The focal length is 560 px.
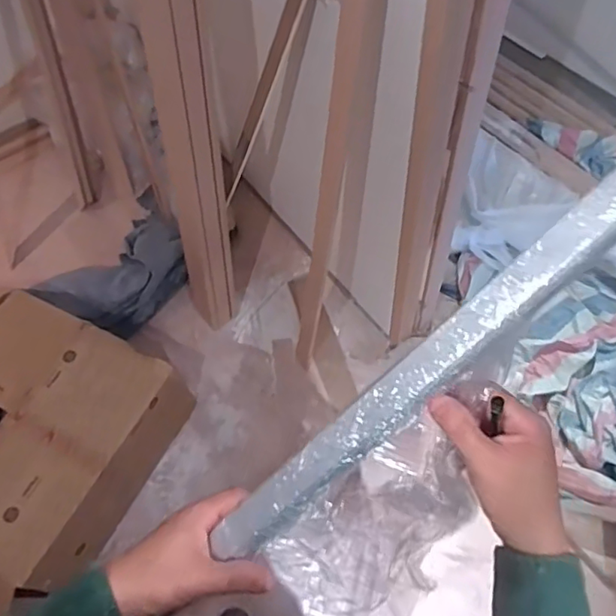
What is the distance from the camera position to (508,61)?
193.2cm

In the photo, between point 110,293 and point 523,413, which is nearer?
point 523,413

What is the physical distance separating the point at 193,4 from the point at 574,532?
1330mm

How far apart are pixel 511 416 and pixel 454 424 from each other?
46mm

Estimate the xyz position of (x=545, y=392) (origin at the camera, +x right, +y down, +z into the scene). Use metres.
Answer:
(0.594, 0.204, 1.392)

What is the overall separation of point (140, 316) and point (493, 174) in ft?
3.730

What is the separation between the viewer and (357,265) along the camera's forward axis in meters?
1.444

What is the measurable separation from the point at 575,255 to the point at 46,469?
45.92 inches

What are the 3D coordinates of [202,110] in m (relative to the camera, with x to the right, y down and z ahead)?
(-0.200, -0.382, 1.061)

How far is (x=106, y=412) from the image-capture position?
1.279 meters

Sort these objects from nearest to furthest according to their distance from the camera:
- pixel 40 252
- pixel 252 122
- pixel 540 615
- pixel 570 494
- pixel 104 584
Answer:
pixel 540 615, pixel 104 584, pixel 252 122, pixel 570 494, pixel 40 252

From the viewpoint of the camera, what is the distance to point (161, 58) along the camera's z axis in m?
0.979

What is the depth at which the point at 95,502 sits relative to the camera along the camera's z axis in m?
1.258

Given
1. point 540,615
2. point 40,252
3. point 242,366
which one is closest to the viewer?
point 540,615

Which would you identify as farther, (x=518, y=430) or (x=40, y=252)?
(x=40, y=252)

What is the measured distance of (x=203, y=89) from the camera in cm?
102.7

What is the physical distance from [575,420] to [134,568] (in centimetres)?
117.6

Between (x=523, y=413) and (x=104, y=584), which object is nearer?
(x=523, y=413)

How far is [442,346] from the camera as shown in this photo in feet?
1.305

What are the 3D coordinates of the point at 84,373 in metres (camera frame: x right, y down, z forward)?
(-0.489, 0.136, 1.315)

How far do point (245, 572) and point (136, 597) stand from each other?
83 mm

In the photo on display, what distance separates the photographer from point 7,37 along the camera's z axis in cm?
167.0

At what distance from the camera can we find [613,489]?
127.2 cm
